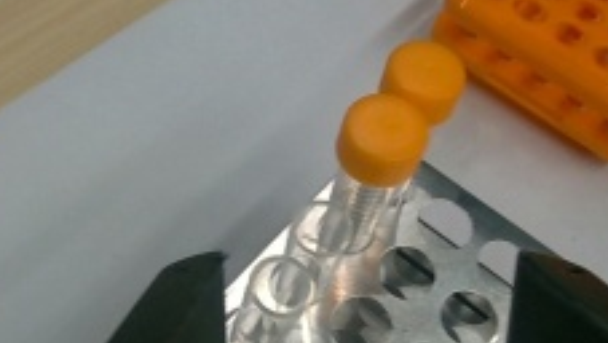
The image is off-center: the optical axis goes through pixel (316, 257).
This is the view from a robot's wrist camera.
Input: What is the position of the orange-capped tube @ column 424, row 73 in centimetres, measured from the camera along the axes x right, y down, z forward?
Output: (2.7, -4.7, 14.7)
